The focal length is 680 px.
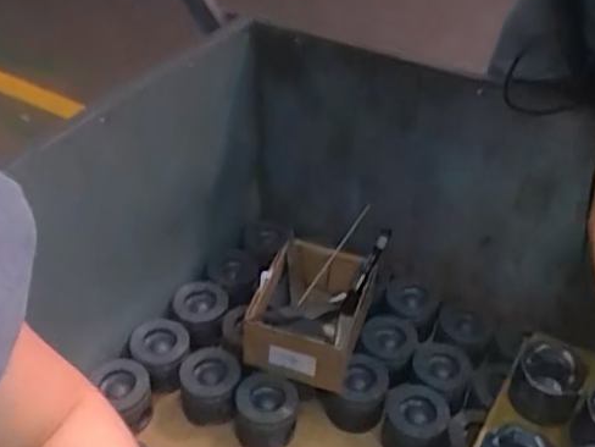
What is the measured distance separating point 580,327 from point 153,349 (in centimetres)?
70.7

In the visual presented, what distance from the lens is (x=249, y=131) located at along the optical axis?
1163 millimetres

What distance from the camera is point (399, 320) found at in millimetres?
1100

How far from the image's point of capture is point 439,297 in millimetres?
1186

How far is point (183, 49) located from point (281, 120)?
0.812 feet

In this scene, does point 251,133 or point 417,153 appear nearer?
point 417,153

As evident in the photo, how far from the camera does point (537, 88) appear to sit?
964 mm

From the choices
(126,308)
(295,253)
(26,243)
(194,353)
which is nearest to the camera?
(26,243)

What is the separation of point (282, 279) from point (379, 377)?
0.213 meters

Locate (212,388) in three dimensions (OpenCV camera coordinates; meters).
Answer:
(-0.125, 0.243, 1.004)

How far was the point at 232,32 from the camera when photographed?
1072mm

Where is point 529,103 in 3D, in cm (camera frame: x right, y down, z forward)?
(32.0, -16.5, 93.5)

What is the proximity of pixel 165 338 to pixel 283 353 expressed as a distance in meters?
0.202

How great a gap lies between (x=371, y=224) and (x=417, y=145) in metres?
0.214

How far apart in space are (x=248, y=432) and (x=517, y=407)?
0.395m

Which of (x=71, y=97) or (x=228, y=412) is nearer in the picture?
(x=228, y=412)

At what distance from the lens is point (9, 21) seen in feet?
5.145

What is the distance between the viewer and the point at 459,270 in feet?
3.808

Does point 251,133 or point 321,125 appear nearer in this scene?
point 321,125

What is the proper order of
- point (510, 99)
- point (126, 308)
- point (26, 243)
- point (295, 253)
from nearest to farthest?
point (26, 243) < point (510, 99) < point (295, 253) < point (126, 308)

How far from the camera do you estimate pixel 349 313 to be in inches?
43.00

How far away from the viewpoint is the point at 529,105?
0.933 m

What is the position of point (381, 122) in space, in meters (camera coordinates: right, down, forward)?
(0.120, -0.144, 0.977)
